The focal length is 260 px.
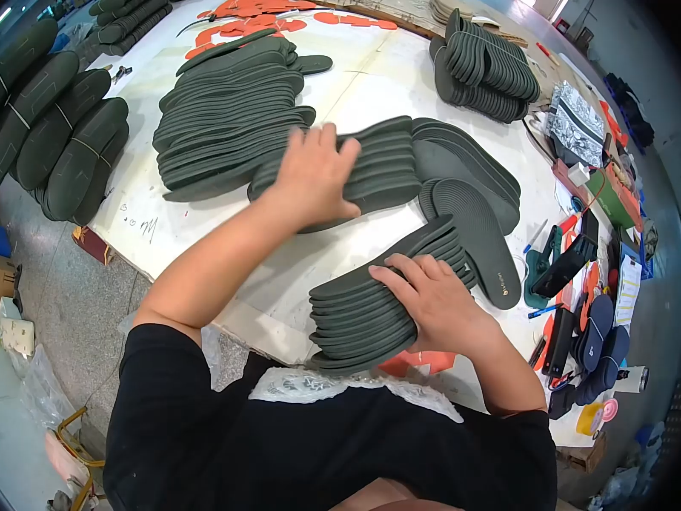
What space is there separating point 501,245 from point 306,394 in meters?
0.39

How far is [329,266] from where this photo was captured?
412 mm

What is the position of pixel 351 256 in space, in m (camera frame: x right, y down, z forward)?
(0.017, 0.002, 0.418)

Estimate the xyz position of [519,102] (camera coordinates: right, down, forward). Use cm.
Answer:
(45.7, -37.7, 45.6)

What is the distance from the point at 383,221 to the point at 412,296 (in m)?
0.17

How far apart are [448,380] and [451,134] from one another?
447 mm

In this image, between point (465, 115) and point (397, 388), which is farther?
point (465, 115)

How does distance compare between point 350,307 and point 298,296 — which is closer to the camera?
point 350,307

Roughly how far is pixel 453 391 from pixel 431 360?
7.7 cm

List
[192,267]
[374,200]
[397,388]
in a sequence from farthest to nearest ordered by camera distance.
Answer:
[374,200] > [397,388] > [192,267]

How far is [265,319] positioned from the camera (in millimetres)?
383

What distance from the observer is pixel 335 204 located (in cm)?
30.9

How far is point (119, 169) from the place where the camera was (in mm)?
410

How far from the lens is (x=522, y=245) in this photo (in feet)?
1.53

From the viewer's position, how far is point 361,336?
0.30 m

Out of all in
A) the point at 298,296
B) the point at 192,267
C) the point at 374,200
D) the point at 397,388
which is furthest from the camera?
the point at 374,200

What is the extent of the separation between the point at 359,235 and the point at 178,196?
0.30 m

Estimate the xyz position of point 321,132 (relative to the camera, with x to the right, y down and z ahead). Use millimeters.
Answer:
(-22, -154, 302)

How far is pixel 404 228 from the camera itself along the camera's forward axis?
0.44 meters

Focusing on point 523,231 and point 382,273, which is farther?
point 523,231

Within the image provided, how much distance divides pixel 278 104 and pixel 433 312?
0.40 m

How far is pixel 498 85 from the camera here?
1.352ft

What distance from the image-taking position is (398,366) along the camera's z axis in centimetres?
38.6
